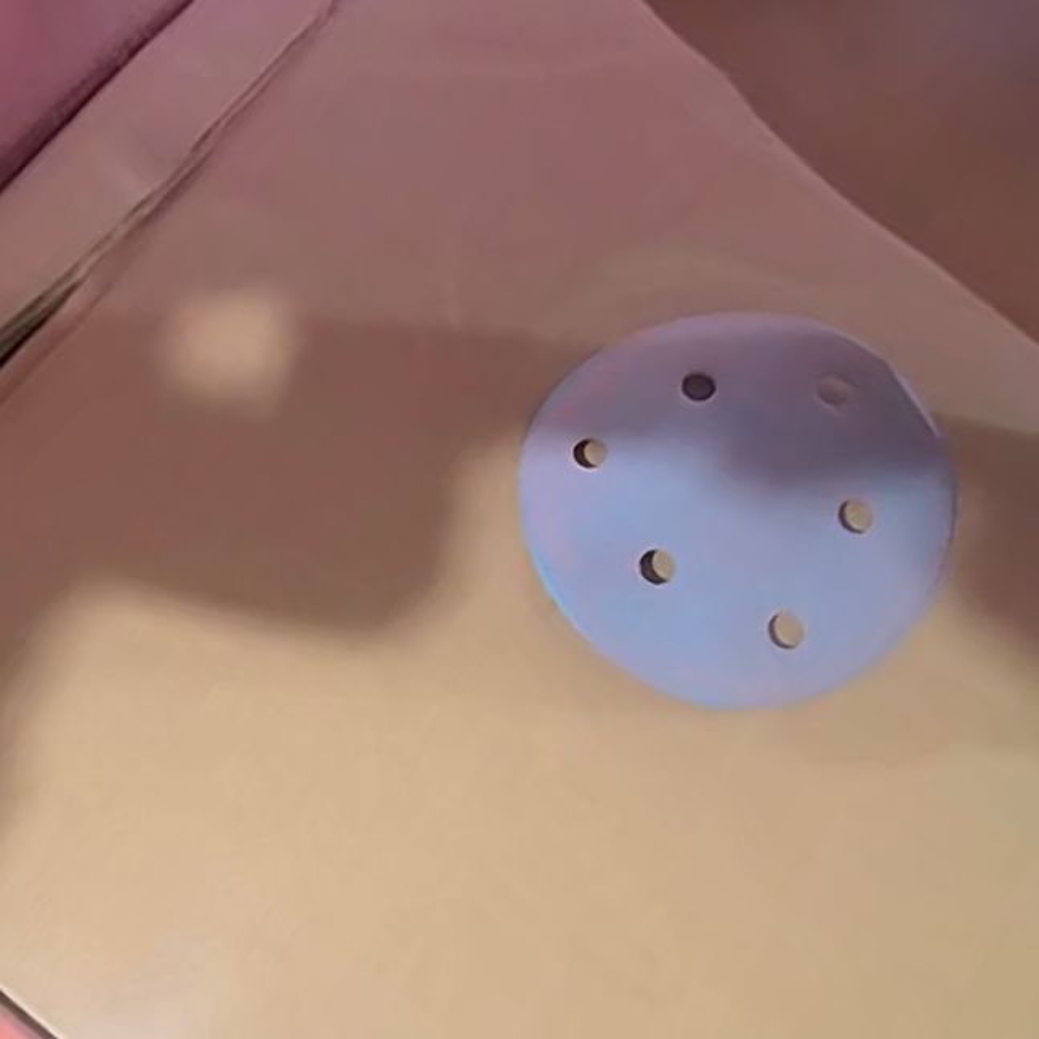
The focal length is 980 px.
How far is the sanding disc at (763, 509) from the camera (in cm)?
27.8
